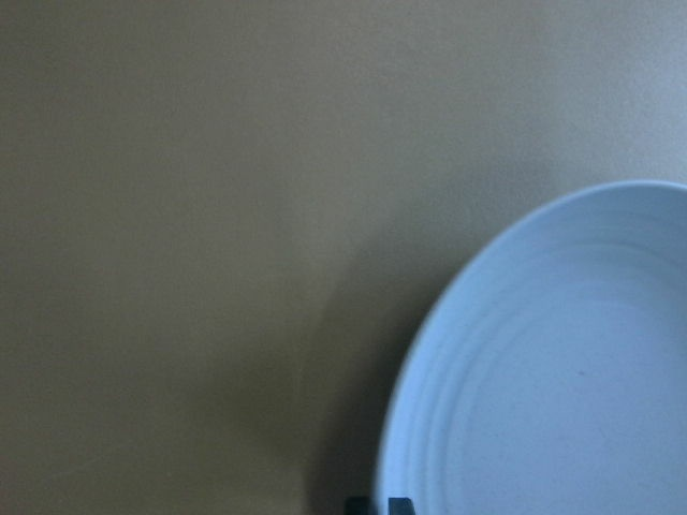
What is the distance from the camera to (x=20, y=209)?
161 mm

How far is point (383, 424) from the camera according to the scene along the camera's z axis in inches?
7.29

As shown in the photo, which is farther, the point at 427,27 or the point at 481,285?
the point at 427,27

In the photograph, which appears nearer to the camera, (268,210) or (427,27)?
(268,210)

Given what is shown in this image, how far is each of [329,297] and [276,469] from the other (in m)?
0.063

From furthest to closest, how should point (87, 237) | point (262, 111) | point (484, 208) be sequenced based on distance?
point (484, 208), point (262, 111), point (87, 237)

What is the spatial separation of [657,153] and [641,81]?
0.119 ft

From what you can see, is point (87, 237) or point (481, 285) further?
point (481, 285)

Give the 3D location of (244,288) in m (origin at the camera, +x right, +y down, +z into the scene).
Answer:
(-0.036, 0.010, 0.178)

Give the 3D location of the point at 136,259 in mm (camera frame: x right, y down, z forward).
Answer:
(-70, 0, 170)

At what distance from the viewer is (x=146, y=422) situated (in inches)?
6.49

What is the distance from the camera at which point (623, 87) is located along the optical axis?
0.237 meters

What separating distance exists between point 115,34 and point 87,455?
143 mm

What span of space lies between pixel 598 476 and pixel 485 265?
103 mm

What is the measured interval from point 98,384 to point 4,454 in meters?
0.033

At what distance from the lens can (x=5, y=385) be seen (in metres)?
0.155

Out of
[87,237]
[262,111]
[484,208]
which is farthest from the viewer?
[484,208]

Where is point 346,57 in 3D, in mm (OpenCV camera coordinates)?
(1, -81, 199)

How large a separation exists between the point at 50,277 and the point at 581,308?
0.201m

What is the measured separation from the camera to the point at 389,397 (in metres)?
0.189

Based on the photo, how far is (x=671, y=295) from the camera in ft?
0.721

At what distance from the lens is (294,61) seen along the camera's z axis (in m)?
0.192

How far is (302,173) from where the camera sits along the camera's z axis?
18.9cm
